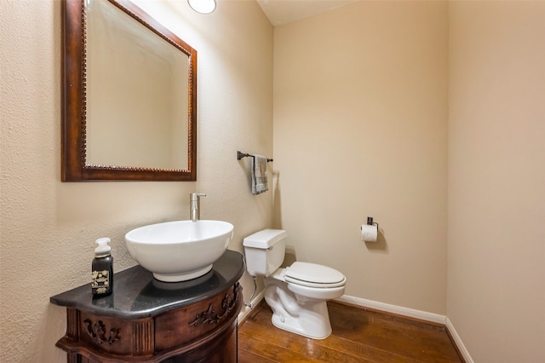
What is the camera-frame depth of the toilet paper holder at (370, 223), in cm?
190.8
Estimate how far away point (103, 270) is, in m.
0.706
